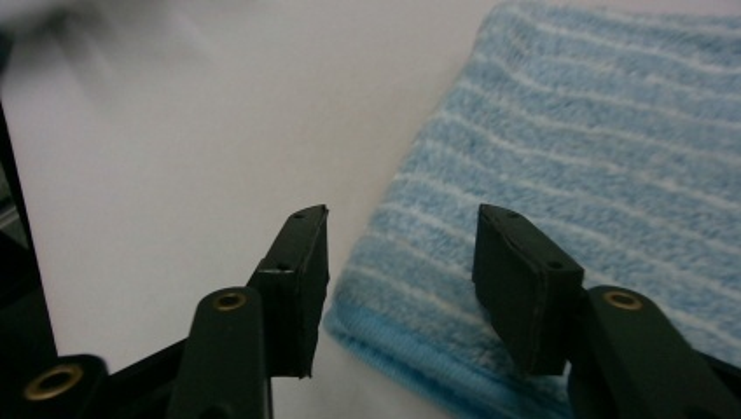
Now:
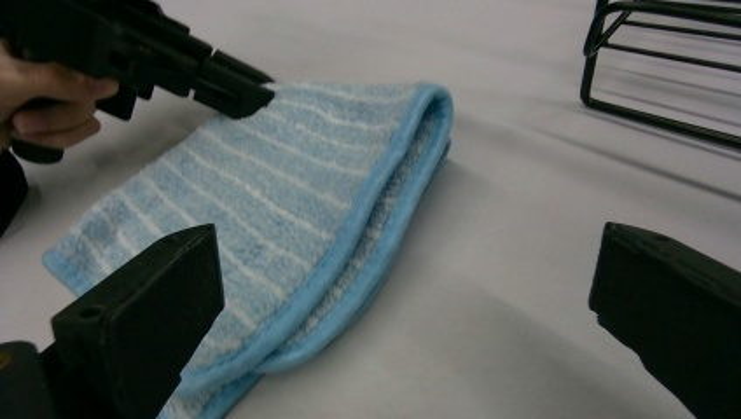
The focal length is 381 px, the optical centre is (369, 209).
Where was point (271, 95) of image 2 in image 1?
moved
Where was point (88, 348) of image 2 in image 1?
on the gripper
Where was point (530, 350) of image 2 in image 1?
out of view
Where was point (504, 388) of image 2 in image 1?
out of view
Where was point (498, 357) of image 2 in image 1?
out of view
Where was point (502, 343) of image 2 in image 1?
out of view
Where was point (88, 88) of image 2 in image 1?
out of view
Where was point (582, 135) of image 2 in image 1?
out of view
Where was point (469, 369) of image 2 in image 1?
out of view
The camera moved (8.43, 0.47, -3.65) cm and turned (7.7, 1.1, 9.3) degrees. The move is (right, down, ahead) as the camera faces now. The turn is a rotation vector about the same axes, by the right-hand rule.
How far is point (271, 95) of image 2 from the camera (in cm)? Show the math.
In image 1: it moved, so can't triangulate
Estimated depth ≈ 20.9 cm
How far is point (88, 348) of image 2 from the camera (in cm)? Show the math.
In image 1: it moves with the camera, so can't triangulate
Estimated depth ≈ 5.6 cm
